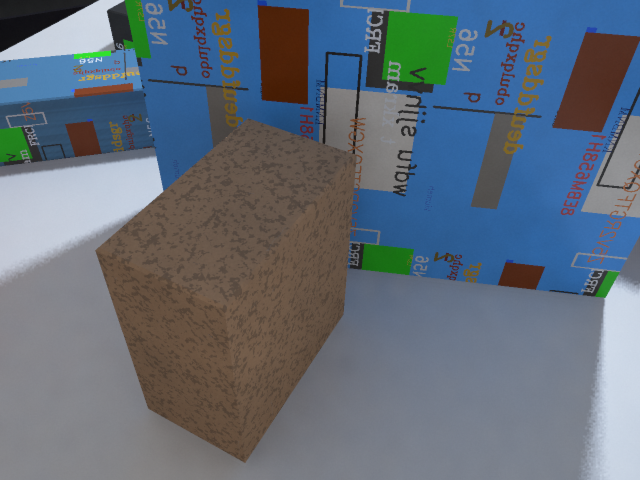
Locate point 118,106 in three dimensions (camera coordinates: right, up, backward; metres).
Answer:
(-0.101, 0.067, -0.302)

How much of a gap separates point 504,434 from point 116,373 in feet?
0.463

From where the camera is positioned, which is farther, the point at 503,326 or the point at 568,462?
the point at 503,326

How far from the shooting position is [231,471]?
19.8cm

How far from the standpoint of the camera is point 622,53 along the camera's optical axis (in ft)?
0.596

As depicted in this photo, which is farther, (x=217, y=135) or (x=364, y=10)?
(x=217, y=135)

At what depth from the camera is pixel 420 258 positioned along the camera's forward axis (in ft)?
0.830

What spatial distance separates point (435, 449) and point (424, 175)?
97 mm

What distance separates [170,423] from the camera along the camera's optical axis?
0.687 ft

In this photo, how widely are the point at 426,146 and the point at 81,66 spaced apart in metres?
0.198

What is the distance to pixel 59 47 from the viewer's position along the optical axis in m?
0.401

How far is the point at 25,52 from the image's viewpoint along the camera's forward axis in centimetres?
39.5

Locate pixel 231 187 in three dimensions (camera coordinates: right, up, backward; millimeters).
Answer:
(-26, 15, -175)

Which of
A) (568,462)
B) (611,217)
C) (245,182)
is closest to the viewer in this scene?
(245,182)

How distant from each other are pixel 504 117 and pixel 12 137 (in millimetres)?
235

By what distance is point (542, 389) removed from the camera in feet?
0.731

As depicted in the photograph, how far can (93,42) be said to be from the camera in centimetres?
40.7
